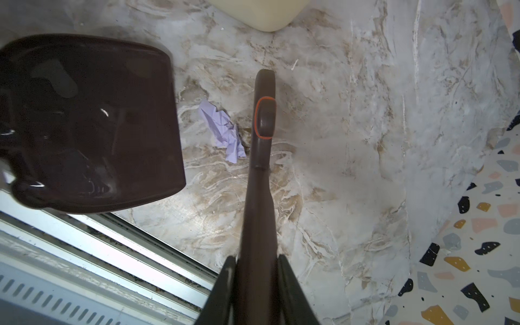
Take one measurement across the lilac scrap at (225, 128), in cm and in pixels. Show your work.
Physical span ≈ 3.2 cm
Opposite edges: (213, 134), (234, 124)
Span in pixels = √((234 − 213)² + (134 − 124)²) = 23 px
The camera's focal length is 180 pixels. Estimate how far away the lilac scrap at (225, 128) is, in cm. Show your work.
Distance = focal length × physical span / span in pixels = 180 × 3.2 / 23 = 25.0 cm
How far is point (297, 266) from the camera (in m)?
0.32
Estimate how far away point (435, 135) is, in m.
0.37
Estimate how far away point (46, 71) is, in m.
0.17
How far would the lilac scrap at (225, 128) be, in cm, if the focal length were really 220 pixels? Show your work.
Distance = focal length × physical span / span in pixels = 220 × 3.2 / 23 = 30.6 cm
